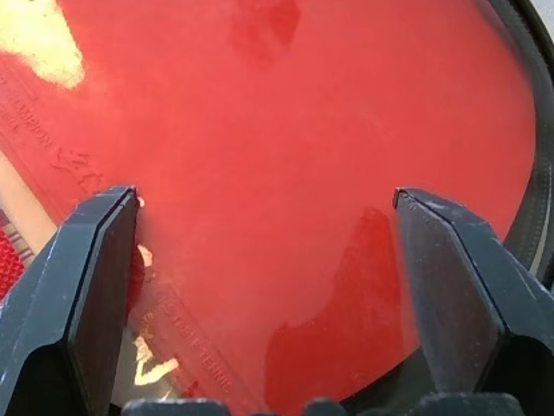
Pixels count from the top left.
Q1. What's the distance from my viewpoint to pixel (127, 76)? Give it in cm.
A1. 12.8 cm

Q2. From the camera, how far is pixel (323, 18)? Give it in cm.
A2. 14.3 cm

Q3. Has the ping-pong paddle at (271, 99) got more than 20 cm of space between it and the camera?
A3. No

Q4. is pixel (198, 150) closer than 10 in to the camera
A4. Yes

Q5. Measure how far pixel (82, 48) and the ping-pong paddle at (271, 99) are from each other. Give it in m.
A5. 0.050 m

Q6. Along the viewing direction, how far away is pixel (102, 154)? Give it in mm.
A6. 121 mm

